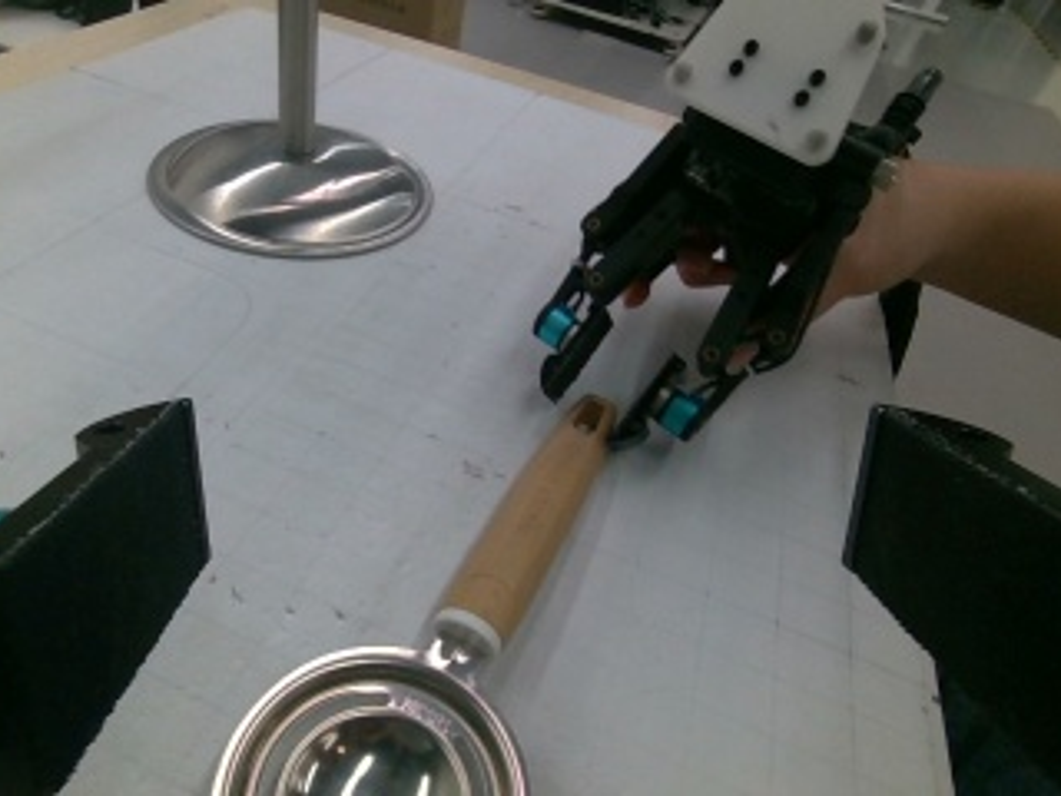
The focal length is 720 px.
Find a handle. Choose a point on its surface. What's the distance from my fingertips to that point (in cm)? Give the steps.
Where the fingertips would meet: pixel (516, 445), depth ≈ 11.4 cm
Handle: pixel (508, 555), depth ≈ 21.5 cm
Forward = object depth - fingertip depth = 21.5 - 11.4 = 10.1 cm
Right of the fingertips ≈ 0.7 cm
Down from the fingertips ≈ 4.0 cm
Total distance = sqrt(forward^2 + right^2 + down^2) = sqrt(10.1^2 + 0.7^2 + 4.0^2) = 10.9 cm
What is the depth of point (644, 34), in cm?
272.2
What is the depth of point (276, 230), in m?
0.35
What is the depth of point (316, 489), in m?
0.24
